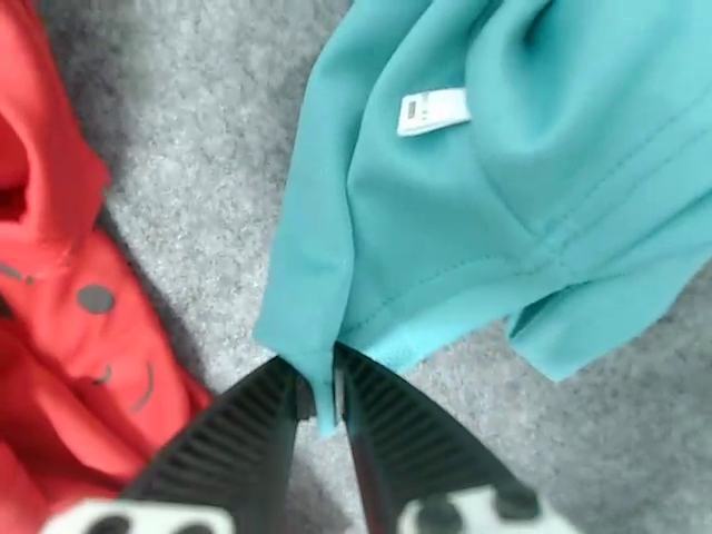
Input: What distance separates the surface at x=501, y=508 from the camera (millimeters)?
Output: 73mm.
Input: what's the real distance the surface at x=99, y=353 to the red shirt at x=50, y=300
Give it in millimeters.
Output: 20mm.
Input: delta depth the surface at x=427, y=367 vs the red shirt at x=50, y=300 (millimeters)?
Output: 26mm.
Input: What's the camera depth reading for the surface at x=99, y=353 (millimeters)?
Output: 148mm.
